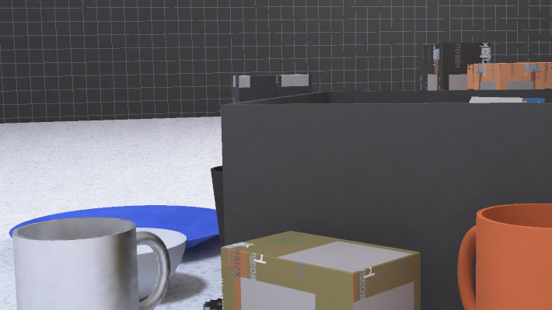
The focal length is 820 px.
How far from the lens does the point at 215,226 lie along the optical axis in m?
0.953

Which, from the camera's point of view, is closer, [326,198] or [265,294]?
[265,294]

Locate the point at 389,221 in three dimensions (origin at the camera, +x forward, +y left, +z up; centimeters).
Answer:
(59.0, -8.2, -4.8)

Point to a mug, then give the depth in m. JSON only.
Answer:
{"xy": [546, 283], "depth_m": 0.446}

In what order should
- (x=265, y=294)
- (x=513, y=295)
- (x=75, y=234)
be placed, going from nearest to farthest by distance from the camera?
(x=513, y=295)
(x=265, y=294)
(x=75, y=234)

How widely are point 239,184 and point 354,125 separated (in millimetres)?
100

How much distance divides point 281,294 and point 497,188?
16.8 centimetres

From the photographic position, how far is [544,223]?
0.521 meters

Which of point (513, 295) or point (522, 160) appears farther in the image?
point (522, 160)

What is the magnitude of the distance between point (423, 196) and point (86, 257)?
0.236 meters

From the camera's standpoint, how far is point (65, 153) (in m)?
2.000

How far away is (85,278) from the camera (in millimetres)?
528

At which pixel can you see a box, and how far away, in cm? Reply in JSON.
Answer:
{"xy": [320, 300], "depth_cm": 50.3}

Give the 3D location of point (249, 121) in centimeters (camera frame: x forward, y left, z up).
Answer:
(61.5, 2.0, 2.5)

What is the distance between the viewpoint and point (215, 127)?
9.212 ft

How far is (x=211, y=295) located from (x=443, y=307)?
0.221 metres

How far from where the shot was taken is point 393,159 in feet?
1.917

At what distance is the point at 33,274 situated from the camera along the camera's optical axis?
1.739 ft

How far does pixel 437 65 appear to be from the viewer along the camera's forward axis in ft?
3.440
